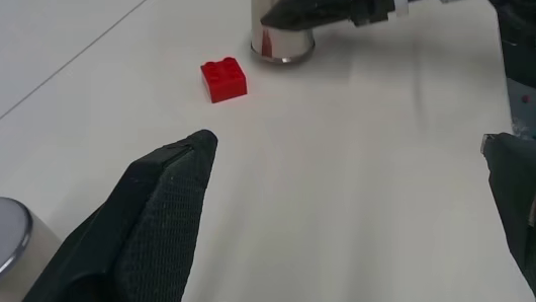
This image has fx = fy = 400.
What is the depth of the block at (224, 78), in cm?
33.0
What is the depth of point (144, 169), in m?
0.074
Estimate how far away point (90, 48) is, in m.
0.392
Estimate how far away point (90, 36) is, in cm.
40.6
